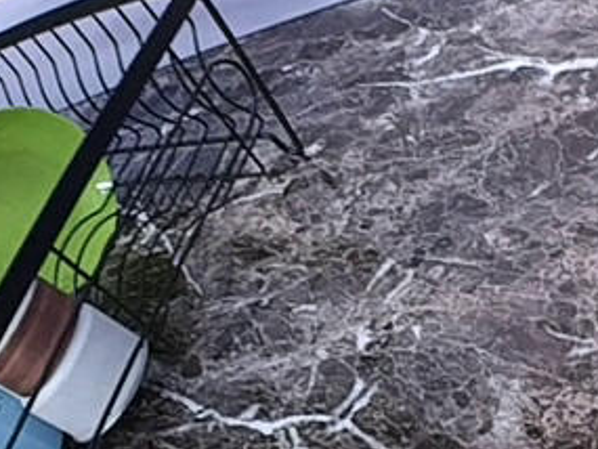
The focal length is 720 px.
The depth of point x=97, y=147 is 0.339 m.
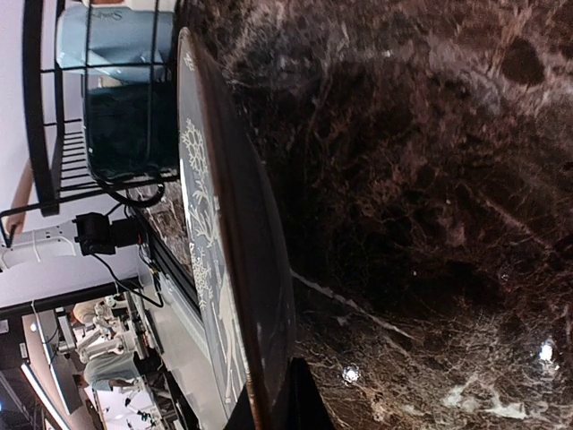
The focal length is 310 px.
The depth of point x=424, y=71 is 0.102 m.
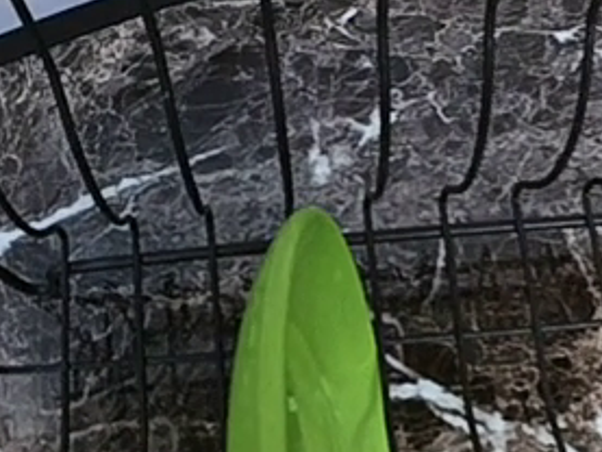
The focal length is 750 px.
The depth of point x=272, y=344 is 0.125 m.
